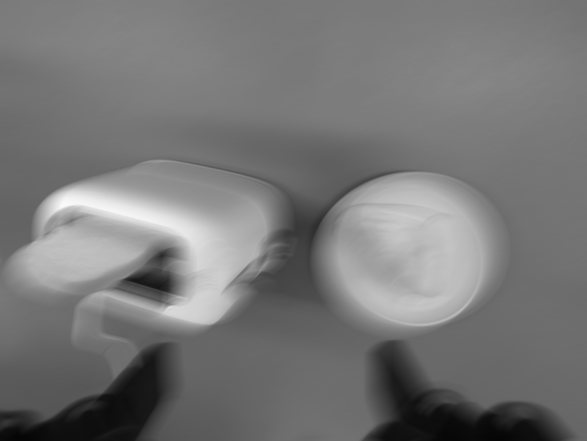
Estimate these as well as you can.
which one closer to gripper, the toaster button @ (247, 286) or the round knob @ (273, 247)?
closer: the toaster button
